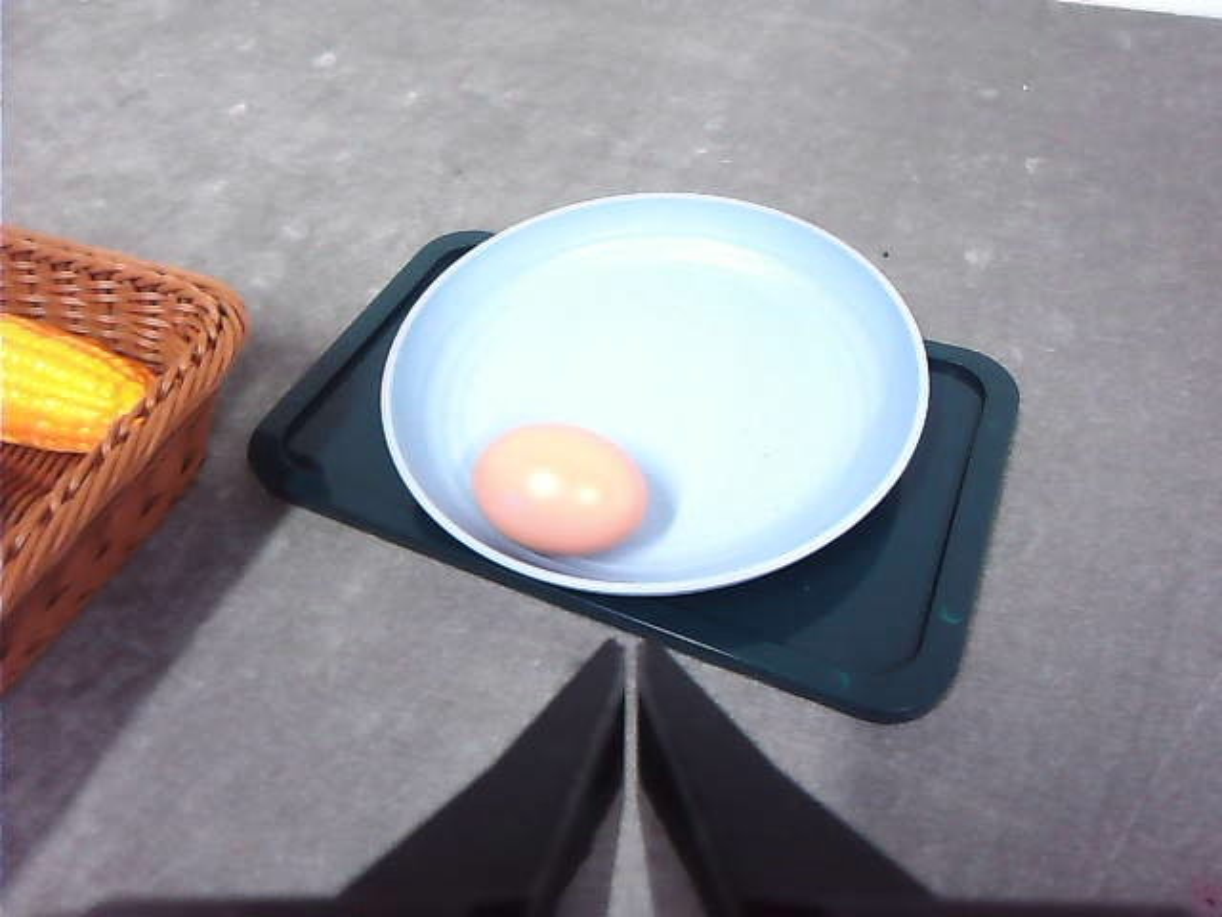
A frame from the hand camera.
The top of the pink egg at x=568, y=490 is 0.04 meters above the table.
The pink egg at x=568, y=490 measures 0.06 meters across.
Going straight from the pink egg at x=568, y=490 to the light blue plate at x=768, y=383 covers 0.11 meters.
